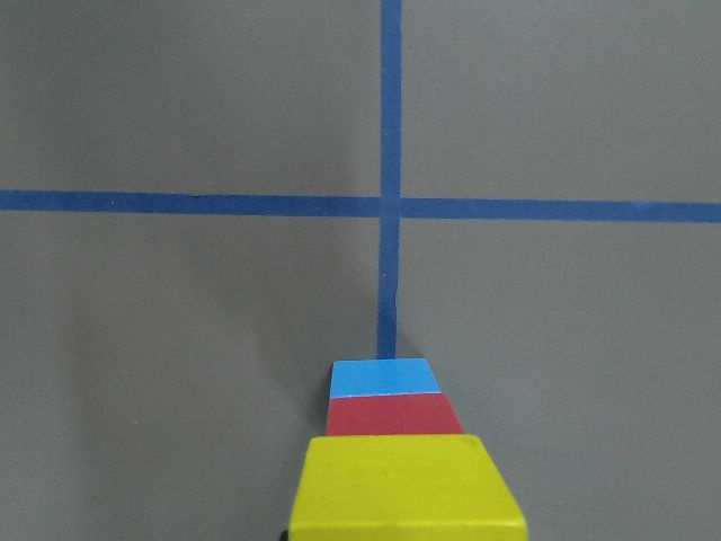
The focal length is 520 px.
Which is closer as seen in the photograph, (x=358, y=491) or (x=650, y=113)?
(x=358, y=491)

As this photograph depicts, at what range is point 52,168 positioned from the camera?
0.832 ft

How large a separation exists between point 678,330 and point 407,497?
209 millimetres

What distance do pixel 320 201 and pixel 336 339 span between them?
7.1 cm

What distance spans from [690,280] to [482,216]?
0.112m

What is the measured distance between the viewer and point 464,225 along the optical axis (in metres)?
0.261

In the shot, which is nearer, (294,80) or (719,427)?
(294,80)

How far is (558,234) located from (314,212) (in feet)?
0.400

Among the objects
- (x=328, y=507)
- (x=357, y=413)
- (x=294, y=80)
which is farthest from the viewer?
(x=294, y=80)

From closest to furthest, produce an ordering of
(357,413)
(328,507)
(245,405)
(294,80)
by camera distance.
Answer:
(328,507)
(357,413)
(294,80)
(245,405)

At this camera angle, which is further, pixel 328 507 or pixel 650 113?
pixel 650 113

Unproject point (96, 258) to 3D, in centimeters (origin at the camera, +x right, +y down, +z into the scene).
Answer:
(-13.2, -0.7, 26.0)

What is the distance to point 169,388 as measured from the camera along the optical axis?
0.271 meters

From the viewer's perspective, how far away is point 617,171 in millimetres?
257

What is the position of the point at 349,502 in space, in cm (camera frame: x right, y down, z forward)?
(-0.3, 5.6, 12.8)

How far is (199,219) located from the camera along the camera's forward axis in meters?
0.258

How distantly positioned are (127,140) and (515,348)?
0.718 feet

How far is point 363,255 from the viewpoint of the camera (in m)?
0.262

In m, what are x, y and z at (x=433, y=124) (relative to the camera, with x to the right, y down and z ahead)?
(0.035, -0.072, 0.253)

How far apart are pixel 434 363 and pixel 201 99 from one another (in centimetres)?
17.4

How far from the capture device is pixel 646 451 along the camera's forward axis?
10.98 inches

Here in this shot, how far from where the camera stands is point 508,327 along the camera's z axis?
0.881ft

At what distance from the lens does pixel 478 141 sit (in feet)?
0.835
